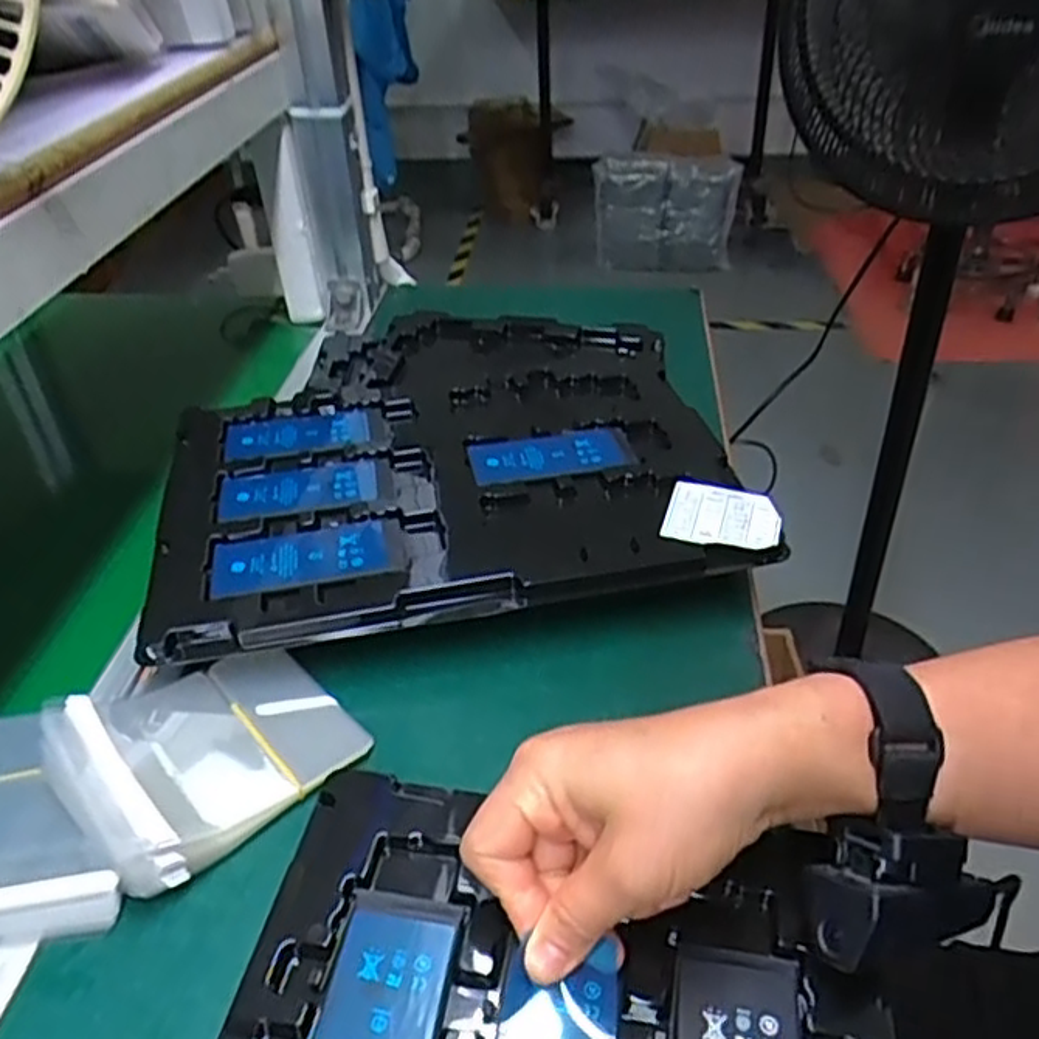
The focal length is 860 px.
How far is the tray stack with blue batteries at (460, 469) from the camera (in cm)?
57.4
